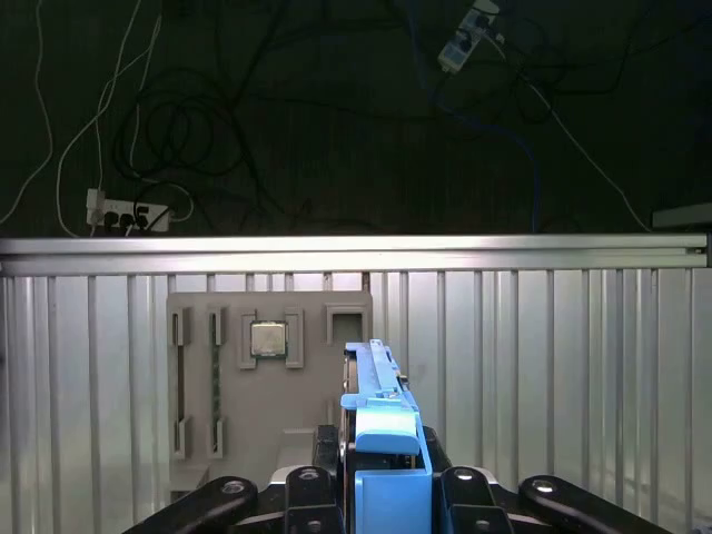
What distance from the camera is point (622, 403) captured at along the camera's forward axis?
47.9 cm

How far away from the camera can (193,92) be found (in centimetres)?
125.4

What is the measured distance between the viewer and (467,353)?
0.467 m

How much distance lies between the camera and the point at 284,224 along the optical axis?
1270 mm

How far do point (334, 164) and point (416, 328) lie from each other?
90.2 centimetres

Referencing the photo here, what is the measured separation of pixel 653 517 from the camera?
0.484 m

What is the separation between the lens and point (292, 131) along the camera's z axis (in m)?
1.267

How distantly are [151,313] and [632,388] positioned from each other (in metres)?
0.520

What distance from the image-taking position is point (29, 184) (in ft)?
4.080

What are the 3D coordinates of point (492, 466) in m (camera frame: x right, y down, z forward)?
(0.147, 0.208, 0.470)

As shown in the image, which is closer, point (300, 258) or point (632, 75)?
point (300, 258)

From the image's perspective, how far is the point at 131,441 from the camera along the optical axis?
44.8cm

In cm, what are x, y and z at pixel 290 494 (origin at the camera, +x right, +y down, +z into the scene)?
(-1.5, 5.1, 10.1)

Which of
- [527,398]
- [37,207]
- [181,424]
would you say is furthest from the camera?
[37,207]

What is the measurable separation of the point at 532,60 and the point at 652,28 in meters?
0.386

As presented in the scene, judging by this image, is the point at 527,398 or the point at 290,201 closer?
the point at 527,398

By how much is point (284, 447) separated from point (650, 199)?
138.5cm
